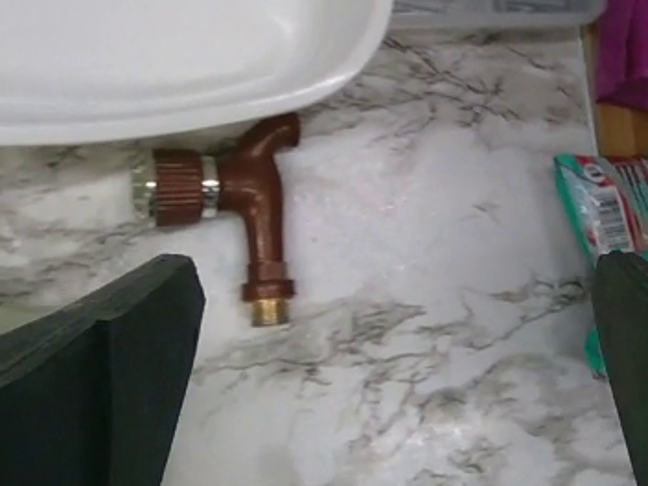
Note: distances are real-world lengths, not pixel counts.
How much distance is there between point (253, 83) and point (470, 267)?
6.04 inches

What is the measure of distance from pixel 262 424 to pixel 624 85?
25.6 cm

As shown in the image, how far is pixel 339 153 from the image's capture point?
390 mm

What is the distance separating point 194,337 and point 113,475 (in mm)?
41

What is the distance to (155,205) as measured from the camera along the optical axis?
345mm

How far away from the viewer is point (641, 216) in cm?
36.0

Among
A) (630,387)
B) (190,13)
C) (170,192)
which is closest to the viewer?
(630,387)

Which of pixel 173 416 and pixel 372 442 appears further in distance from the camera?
pixel 372 442

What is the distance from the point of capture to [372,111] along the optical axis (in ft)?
1.291

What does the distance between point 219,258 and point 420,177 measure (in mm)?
115

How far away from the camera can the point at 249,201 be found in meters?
0.362

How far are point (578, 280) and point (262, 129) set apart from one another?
198 millimetres

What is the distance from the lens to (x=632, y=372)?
0.404 ft

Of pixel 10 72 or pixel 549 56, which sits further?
pixel 549 56

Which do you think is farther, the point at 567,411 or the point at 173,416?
the point at 567,411

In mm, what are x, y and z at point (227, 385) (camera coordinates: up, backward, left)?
(-71, -381, 47)

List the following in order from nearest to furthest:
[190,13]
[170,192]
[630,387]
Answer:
[630,387], [170,192], [190,13]

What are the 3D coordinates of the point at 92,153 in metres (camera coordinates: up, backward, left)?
(0.045, -0.376, 0.114)

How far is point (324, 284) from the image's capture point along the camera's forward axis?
388 mm

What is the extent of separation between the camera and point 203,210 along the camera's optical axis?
1.167ft

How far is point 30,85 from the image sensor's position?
0.370 m

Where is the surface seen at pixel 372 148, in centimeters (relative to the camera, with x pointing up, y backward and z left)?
(5.2, -39.3, -2.7)

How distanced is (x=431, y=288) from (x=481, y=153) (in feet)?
0.265
